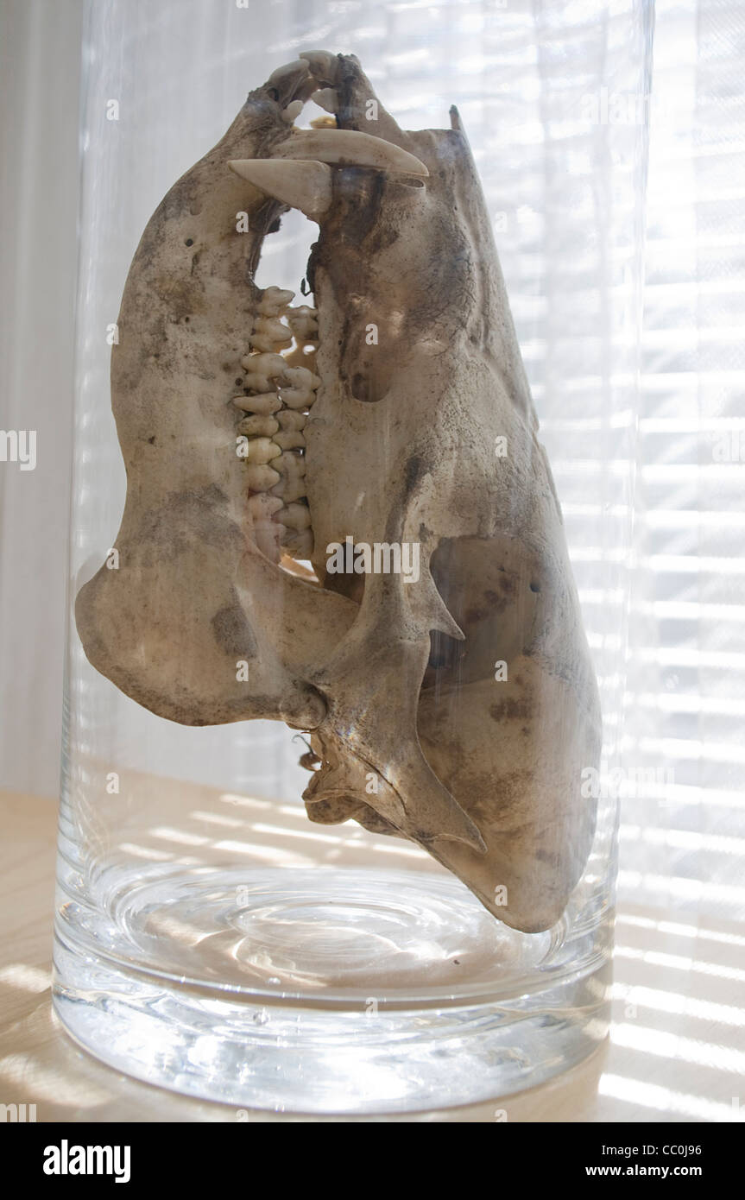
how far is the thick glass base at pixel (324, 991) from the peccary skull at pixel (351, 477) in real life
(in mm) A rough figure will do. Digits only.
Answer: 134
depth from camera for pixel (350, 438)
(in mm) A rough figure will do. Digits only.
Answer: 505
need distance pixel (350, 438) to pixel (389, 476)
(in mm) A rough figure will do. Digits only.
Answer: 18
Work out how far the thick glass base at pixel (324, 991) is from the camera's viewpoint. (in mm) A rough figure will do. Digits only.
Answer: 489
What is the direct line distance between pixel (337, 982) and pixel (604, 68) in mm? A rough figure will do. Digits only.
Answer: 274
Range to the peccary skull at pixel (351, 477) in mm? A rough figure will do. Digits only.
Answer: 501
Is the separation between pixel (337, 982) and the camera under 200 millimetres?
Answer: nope
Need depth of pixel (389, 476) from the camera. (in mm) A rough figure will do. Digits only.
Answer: 496
